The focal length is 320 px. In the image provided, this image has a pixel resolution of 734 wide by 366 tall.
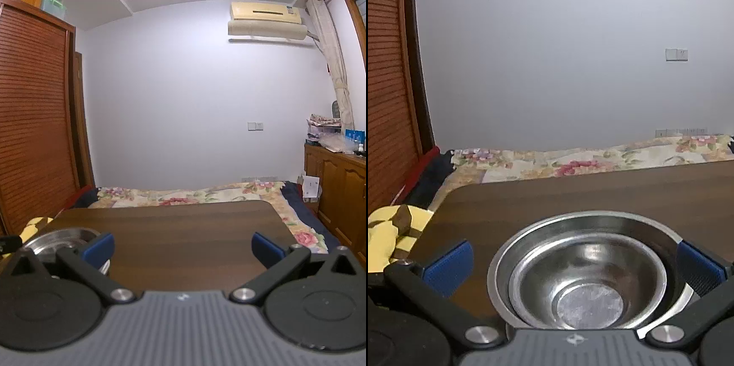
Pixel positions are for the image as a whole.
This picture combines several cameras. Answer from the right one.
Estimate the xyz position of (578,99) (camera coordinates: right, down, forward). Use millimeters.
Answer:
(192, -592, 2205)

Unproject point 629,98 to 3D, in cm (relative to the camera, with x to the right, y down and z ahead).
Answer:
(55.6, -60.7, 216.5)

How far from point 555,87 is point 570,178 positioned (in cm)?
170.0

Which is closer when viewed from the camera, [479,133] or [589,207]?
[589,207]

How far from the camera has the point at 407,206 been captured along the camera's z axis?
685mm

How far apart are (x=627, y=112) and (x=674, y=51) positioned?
0.58 meters

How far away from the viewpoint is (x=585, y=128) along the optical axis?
2.28 meters

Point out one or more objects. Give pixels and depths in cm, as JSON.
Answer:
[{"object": "bench", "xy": [659, 197], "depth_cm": 50.6}, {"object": "small steel bowl", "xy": [586, 284], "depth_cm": 28.4}, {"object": "larger steel bowl", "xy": [531, 236], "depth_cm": 31.2}]

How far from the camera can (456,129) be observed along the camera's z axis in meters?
2.37

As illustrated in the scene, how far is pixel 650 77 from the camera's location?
2090 millimetres

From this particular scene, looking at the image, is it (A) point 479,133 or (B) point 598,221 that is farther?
(A) point 479,133

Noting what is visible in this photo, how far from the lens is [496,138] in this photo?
236.9 cm

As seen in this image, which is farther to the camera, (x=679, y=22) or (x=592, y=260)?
(x=679, y=22)

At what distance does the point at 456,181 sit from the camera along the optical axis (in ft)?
4.18

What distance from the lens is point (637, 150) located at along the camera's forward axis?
1493 mm

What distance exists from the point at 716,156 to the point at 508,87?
151.5 centimetres

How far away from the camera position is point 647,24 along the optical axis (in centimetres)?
193.6

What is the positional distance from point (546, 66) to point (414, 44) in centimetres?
111.0
